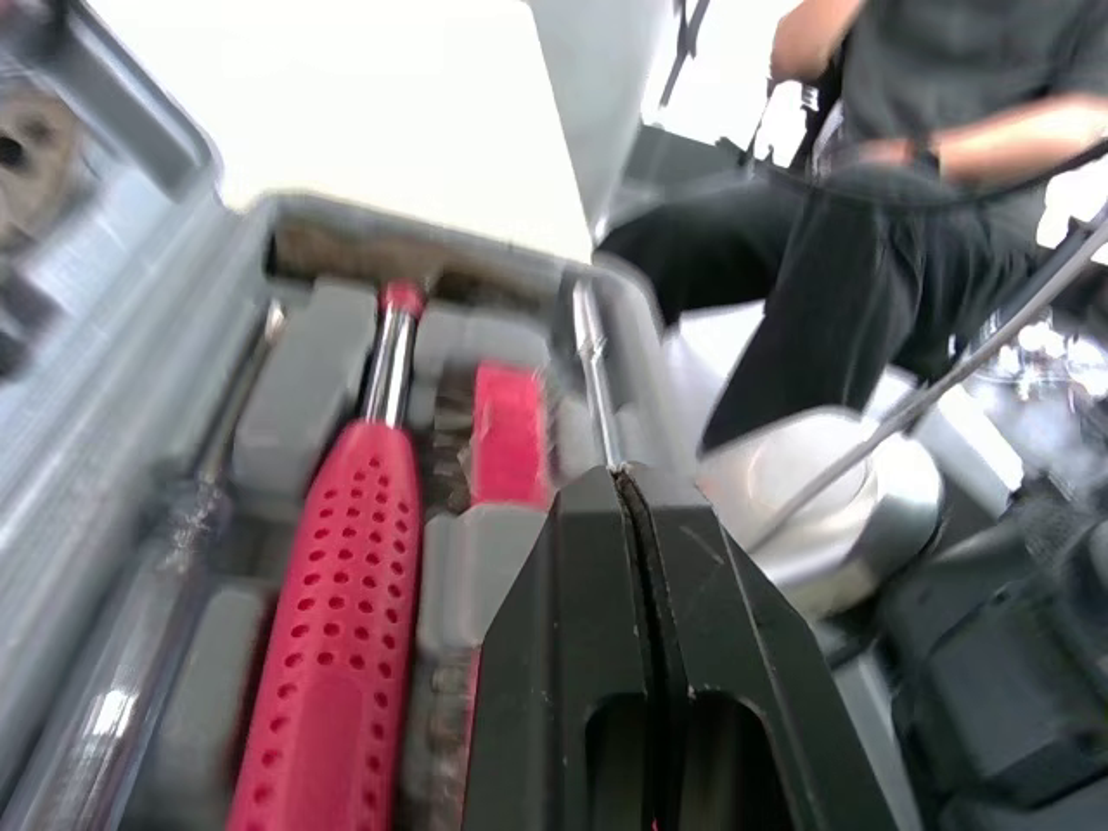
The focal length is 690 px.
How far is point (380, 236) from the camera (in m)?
0.199
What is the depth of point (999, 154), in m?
0.865
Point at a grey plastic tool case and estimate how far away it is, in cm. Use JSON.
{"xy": [156, 286], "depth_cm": 15.5}
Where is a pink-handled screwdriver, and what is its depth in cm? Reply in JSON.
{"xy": [329, 708], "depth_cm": 10.2}
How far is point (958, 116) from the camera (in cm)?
94.4
